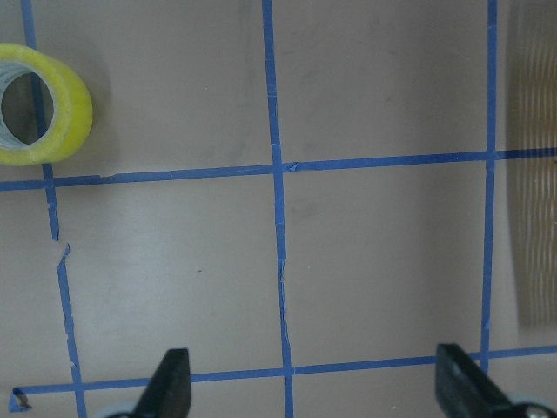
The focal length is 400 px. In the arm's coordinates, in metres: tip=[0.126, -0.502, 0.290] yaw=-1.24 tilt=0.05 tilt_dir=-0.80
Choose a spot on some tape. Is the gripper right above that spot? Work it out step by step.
Tape: at (73, 121)
Going straight down, the gripper lands at: (280, 237)
Gap right in the picture ≈ -0.194 m
Gap up in the picture ≈ 0.124 m
Picture right, in the arm's axes = (cos(yaw), sin(yaw)) = (cos(-1.24), sin(-1.24)) = (0.325, -0.946)
Picture up, in the arm's axes = (-sin(yaw), cos(yaw)) = (0.946, 0.325)
Move = gap right * picture right + gap up * picture up = -0.194 * (0.325, -0.946) + 0.124 * (0.946, 0.325) = (0.054, 0.224) m
New position = tip + move = (0.126, -0.502) + (0.054, 0.224) = (0.180, -0.278) m
Distance to move = sqrt(0.054^2 + 0.224^2) = 0.230 m
Lined up (within 0.02 m)? 0.230 >= 0.02, so no
